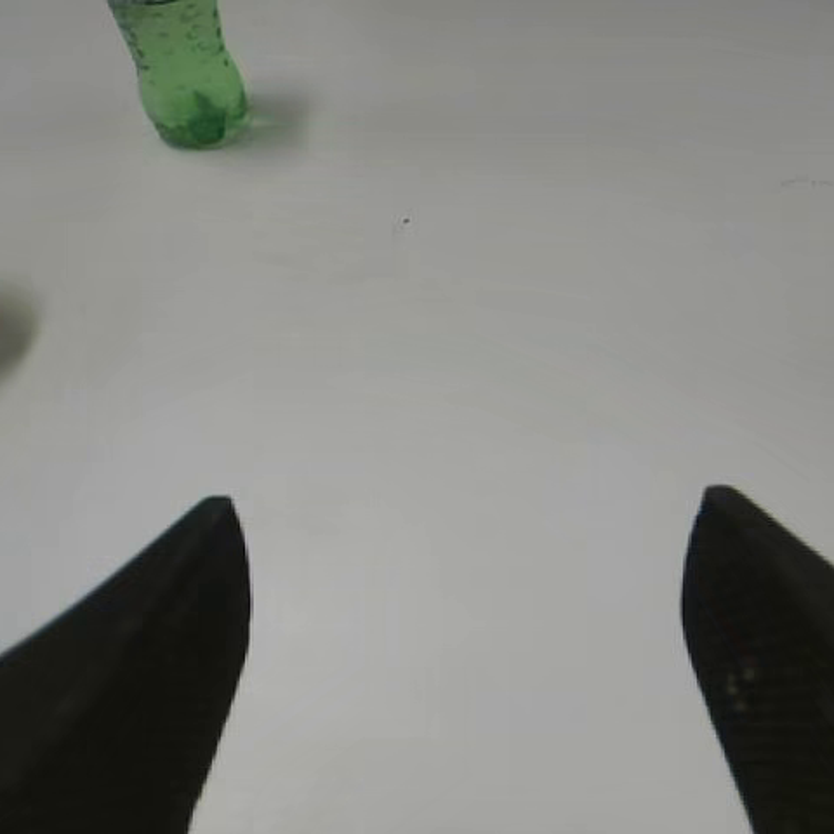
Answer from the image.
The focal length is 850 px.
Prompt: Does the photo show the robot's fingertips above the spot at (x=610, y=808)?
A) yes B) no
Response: A

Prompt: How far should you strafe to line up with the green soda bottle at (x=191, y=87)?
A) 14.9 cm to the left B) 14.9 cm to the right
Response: A

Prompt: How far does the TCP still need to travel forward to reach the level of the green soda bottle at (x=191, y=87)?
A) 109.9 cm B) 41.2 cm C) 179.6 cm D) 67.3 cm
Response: B

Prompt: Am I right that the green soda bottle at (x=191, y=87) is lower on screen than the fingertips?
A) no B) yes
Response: A

